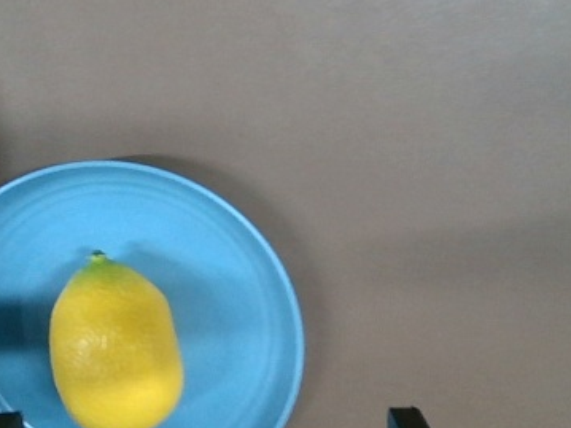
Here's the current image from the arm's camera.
From where this photo was taken, how far away is the point at [439, 116], in inches?
Depth: 12.7 inches.
Relative to the camera, is the point at [493, 245] nearer than the point at [99, 420]? Return a boolean.
False
What distance separates the point at [493, 245] from the point at [439, 116], in inches?
Straight line: 3.1 inches.
Where along the depth axis is the point at [75, 147], counting from the camera, in inches?
I'd say 12.4 inches.
does the point at [221, 148] sit further than 7 inches away from the lens
Return a boolean.
True
What distance separates the point at [221, 148] from the point at [174, 328], in inches?
Roughly 3.7 inches in a straight line.
